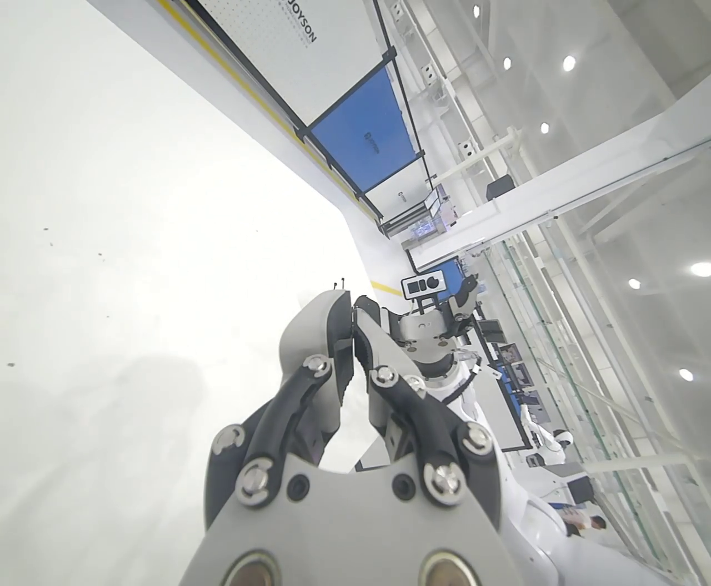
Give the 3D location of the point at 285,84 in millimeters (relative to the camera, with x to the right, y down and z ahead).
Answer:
(-437, -1547, 1721)

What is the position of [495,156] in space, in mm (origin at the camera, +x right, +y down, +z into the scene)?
(2423, -2496, 4136)

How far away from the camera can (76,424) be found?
143 millimetres

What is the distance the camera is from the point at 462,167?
4061 millimetres

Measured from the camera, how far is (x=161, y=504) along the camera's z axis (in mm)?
163

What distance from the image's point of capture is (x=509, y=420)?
952 millimetres

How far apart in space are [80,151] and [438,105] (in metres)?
5.53

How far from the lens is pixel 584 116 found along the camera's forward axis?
9.335 ft

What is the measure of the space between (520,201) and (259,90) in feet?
8.91

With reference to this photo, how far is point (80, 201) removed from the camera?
18.6 centimetres

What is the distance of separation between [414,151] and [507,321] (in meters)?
3.47

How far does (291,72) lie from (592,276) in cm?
469.9

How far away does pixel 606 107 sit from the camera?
2.53 metres

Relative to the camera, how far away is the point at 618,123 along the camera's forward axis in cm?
249.5

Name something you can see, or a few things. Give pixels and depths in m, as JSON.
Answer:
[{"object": "white table", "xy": [139, 195], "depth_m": 0.230}]

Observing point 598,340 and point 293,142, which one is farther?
point 598,340

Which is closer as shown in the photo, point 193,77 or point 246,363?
point 246,363
